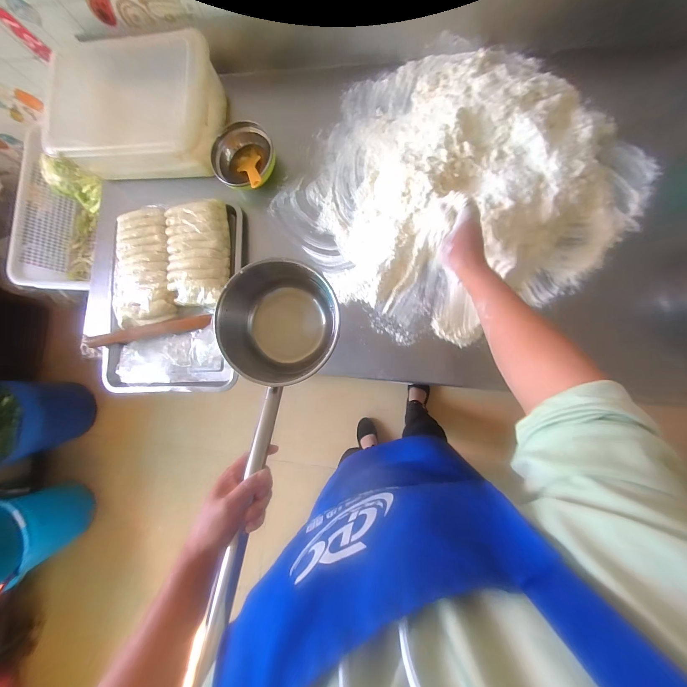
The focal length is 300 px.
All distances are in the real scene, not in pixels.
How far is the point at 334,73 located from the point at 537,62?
1.355 ft

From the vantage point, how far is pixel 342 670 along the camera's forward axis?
0.562ft

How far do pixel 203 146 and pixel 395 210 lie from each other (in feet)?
1.358

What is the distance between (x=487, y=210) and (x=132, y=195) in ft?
2.632

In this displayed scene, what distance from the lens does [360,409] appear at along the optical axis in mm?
1413

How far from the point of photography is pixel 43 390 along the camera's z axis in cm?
129.3

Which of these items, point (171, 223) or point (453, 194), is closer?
point (453, 194)

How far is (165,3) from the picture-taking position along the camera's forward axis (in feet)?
1.927

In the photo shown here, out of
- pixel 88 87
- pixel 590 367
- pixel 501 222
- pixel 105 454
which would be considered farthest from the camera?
pixel 105 454

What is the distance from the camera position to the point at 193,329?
0.680 meters

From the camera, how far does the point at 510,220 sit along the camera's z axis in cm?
54.0

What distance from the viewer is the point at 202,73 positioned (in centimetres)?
57.0

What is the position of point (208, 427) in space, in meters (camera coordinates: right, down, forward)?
(-0.934, 0.584, 2.065)

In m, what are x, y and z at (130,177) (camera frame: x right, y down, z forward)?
(-0.483, -0.375, 0.675)

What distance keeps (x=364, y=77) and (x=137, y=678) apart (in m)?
1.002

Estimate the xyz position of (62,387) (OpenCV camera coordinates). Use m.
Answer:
(-1.288, 0.202, 1.364)

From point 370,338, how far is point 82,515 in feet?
6.341

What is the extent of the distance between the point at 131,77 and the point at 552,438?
937 mm

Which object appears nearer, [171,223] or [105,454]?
[171,223]

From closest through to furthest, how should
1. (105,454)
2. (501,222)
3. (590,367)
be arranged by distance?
(590,367), (501,222), (105,454)

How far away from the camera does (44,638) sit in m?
1.576

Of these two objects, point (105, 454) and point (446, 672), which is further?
point (105, 454)

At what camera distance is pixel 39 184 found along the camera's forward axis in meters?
0.935
